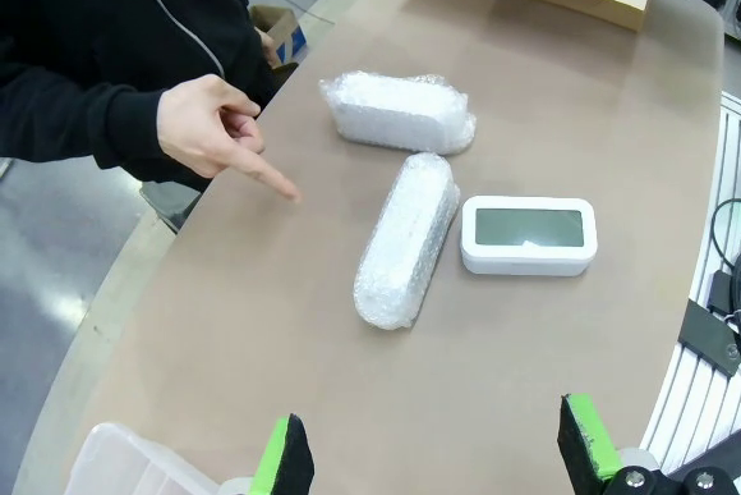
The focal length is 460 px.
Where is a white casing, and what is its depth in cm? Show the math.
Position in the image: (529, 260)
Opposite edges: (461, 234), (595, 237)
Size in pixels = sqrt((595 - 461)^2 + (237 - 234)^2) = 134 px
Actual size ≈ 13.6 cm
Depth = focal length * actual size / size in pixels = 460 * 13.6 / 134 = 46.7 cm
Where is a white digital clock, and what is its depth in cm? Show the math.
Position in the image: (518, 235)
Opposite edges: (461, 234), (595, 237)
Size in pixels = sqrt((595 - 461)^2 + (237 - 234)^2) = 134 px
Actual size ≈ 13.6 cm
Depth = focal length * actual size / size in pixels = 460 * 13.6 / 134 = 46.7 cm
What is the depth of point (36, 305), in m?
1.588
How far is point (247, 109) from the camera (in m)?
0.423
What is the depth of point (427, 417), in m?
0.443
